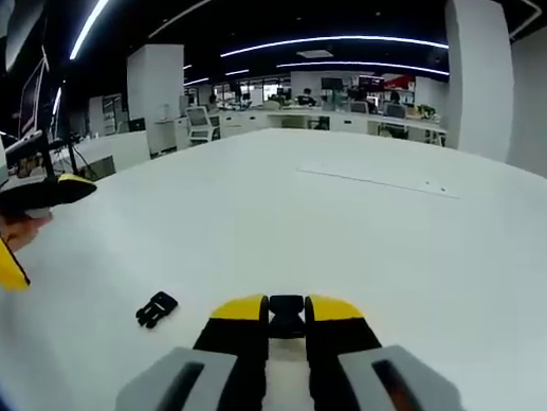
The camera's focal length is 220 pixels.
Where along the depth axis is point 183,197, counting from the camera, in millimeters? 316 mm
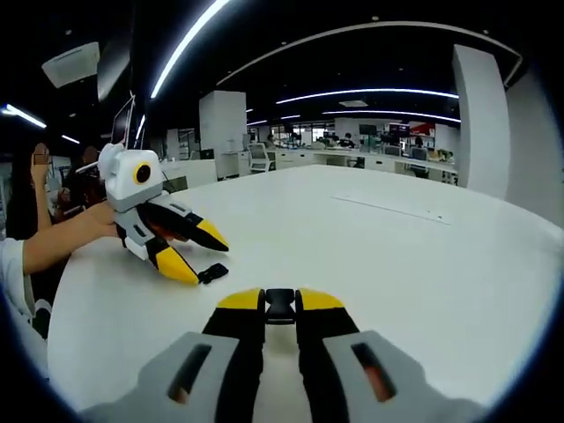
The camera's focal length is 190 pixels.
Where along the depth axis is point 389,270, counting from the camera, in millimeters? 170 mm
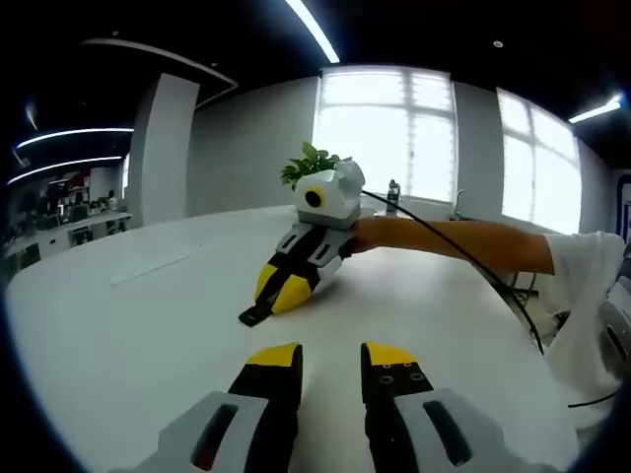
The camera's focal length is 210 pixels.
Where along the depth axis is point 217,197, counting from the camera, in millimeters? 2823 mm
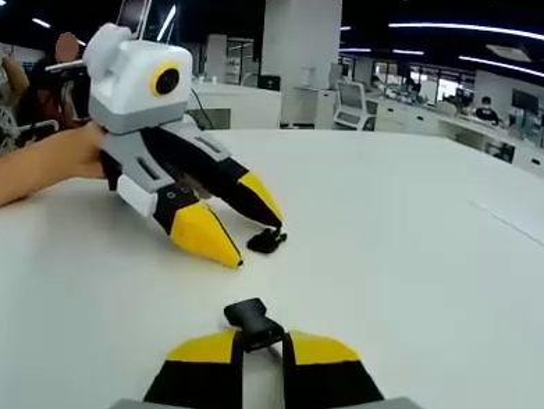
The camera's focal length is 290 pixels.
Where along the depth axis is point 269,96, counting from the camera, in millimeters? 2137 mm
